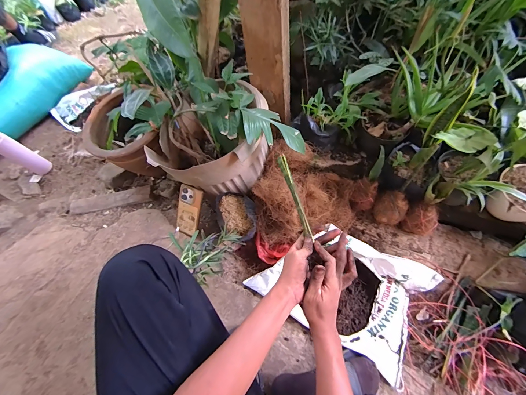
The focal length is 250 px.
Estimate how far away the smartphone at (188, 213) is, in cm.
78.1
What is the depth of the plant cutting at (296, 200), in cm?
53.7
